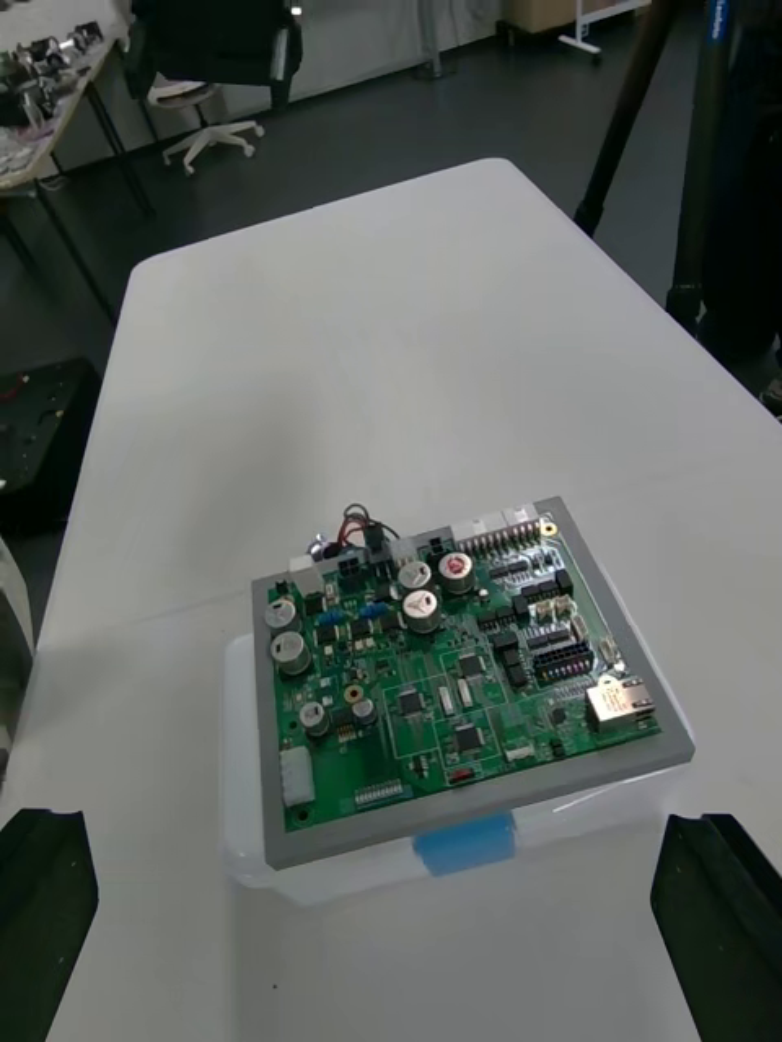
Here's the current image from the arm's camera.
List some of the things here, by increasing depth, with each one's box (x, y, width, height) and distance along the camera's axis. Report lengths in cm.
green circuit board: [269, 519, 389, 313]; 31.0 cm
black office chair: [125, 0, 178, 109]; 46.0 cm
black tripod: [575, 0, 161, 332]; 101.0 cm
black case: [0, 360, 101, 176]; 204.2 cm
cardboard box: [505, 0, 70, 33]; 418.7 cm

